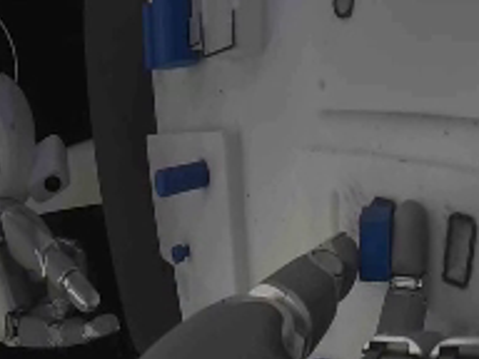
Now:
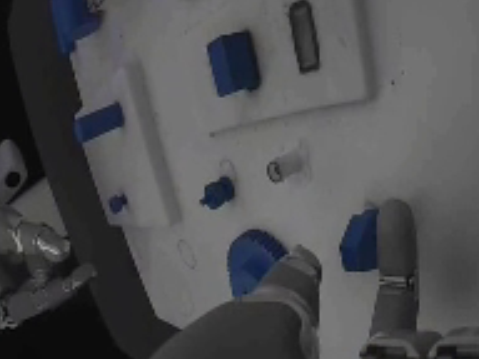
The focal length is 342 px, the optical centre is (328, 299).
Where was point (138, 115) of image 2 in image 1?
[227, 188]
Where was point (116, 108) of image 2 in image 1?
[202, 167]
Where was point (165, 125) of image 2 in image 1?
[256, 215]
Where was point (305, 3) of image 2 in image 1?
[470, 221]
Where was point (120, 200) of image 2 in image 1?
[184, 251]
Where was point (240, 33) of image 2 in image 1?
[387, 206]
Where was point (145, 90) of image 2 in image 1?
[240, 166]
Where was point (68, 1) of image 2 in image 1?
[170, 28]
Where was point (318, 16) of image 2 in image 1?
out of view
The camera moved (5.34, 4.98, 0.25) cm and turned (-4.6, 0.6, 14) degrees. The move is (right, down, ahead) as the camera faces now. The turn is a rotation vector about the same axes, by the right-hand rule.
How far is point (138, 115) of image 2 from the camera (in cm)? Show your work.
Same point in image 1: (227, 188)
Lens distortion: too large to triangulate
Estimated depth ≈ 20.8 cm
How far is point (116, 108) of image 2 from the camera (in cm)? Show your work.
Same point in image 1: (202, 167)
Lens distortion: too large to triangulate
Estimated depth ≈ 21.1 cm
